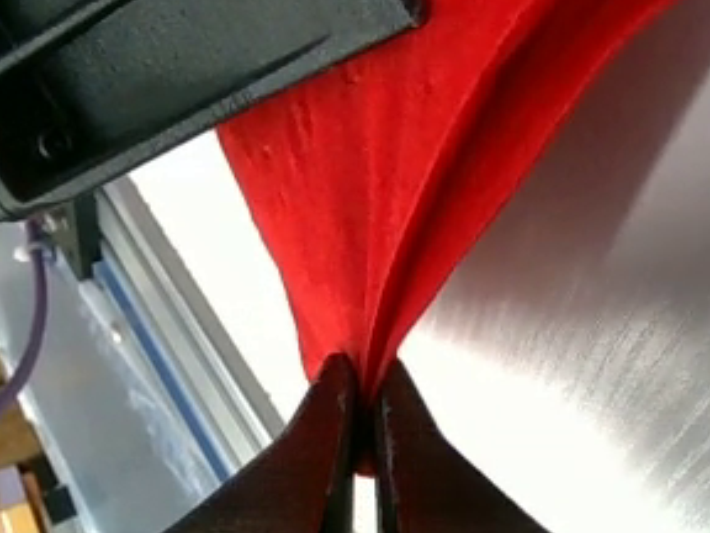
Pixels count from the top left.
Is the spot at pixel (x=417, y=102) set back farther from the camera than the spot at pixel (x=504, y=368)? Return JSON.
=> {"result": false}
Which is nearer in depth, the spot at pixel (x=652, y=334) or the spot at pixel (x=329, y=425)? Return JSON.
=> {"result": "spot at pixel (x=329, y=425)"}
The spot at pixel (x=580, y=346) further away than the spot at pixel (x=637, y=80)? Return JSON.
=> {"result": true}
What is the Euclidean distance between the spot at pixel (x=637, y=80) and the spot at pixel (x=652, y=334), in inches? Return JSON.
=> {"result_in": 1.4}
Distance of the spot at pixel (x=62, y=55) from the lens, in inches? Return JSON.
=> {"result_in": 6.3}
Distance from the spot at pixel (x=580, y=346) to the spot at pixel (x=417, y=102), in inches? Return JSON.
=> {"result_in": 1.8}
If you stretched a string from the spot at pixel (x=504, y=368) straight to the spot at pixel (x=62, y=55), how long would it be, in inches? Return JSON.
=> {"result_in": 3.6}
